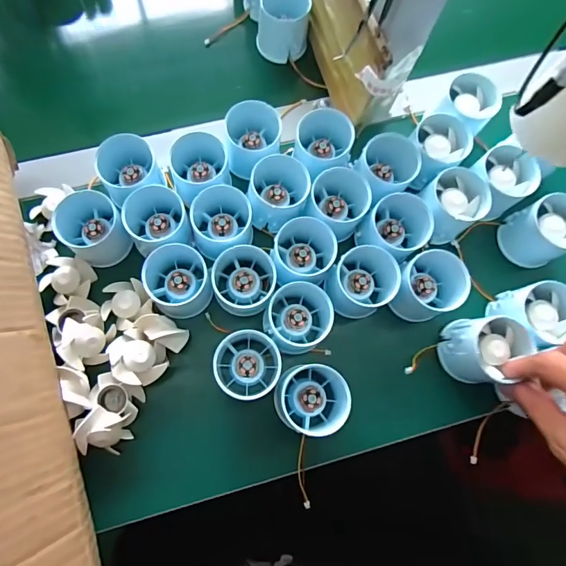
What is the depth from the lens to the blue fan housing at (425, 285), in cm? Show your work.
Edges: (400, 285), (471, 285)
Physical span across the view ≈ 6.2 cm
Apparent span = 471 - 400 = 71 px
Focal length ≈ 410 px
Depth = focal length * physical span / apparent span = 410 * 6.2 / 71 = 35.8 cm
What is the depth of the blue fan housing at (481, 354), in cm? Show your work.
Edges: (436, 350), (537, 350)
Physical span across the view ≈ 8.4 cm
Apparent span = 537 - 436 = 101 px
Depth = focal length * physical span / apparent span = 410 * 8.4 / 101 = 34.1 cm
